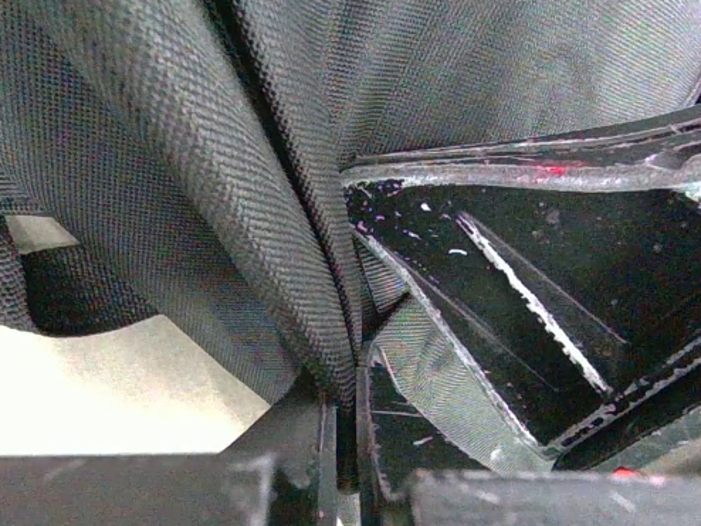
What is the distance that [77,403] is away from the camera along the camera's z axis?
0.485 feet

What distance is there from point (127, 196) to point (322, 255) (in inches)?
1.80

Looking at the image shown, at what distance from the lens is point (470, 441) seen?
0.191 meters

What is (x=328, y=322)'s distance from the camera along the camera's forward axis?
10.7 centimetres

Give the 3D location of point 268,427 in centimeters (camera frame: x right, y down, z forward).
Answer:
(-1.3, 2.7, 8.9)

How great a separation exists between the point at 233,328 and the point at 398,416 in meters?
0.062

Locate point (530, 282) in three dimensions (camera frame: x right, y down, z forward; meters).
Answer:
(0.037, 0.004, 0.116)

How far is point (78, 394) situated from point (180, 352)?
0.031 metres

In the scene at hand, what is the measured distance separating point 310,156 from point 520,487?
8.2 cm

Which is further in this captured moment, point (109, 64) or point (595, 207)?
point (595, 207)

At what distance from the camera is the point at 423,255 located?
0.131 meters

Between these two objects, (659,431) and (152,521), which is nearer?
(152,521)

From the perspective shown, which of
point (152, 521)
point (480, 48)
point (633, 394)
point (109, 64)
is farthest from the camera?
point (480, 48)

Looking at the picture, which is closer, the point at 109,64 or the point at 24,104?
the point at 109,64

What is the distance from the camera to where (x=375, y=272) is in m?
0.150

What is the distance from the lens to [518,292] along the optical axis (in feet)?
0.387

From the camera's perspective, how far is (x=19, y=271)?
0.128 metres

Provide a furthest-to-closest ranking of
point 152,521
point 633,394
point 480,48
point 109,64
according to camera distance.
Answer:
point 480,48
point 633,394
point 109,64
point 152,521

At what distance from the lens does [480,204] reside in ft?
0.384

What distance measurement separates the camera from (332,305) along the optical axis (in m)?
0.109

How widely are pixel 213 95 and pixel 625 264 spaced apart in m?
0.078

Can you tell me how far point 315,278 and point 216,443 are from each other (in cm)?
9.8

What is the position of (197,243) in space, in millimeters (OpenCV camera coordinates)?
(-35, -4, 127)
